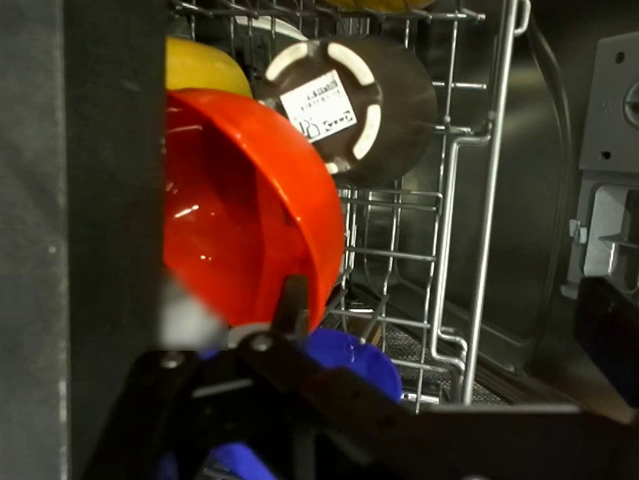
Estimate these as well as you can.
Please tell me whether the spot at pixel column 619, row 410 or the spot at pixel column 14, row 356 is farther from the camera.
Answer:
The spot at pixel column 619, row 410.
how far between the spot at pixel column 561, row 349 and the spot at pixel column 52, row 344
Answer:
42.1 centimeters.
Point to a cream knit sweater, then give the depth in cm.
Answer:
I can't answer that: there isn't a cream knit sweater in the photo.
